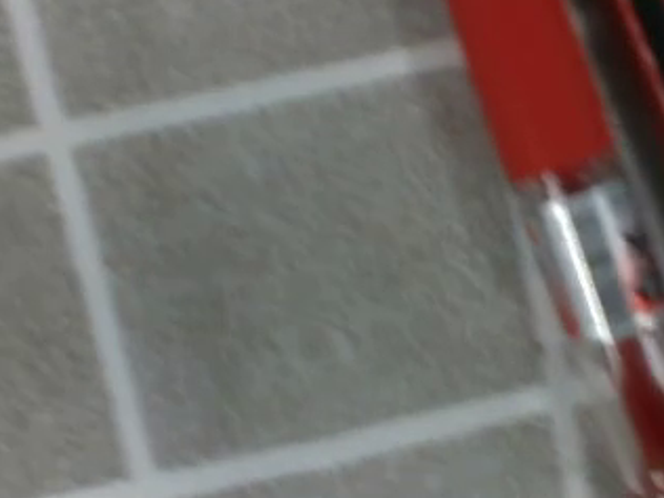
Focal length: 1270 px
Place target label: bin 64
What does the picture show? A blurry close-up of a grey tiled surface with pale grout lines and a red and shiny clear or metallic object along the right edge.
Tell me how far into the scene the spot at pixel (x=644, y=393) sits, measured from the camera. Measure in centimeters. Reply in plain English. In camera coordinates, the spot at pixel (x=644, y=393) has a depth of 13.3 cm.
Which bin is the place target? Bin 64
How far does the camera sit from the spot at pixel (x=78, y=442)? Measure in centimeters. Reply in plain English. From the viewpoint of this photo, the spot at pixel (x=78, y=442) is 13.8 cm away.
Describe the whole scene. Grey, slightly textured tiles separated by pale grout lines fill most of the view. On the right edge is a red object with a shiny clear or metallic section and some dark parts, which may be part of the gripper. The image is blurry, and the tiles in the middle are bare.
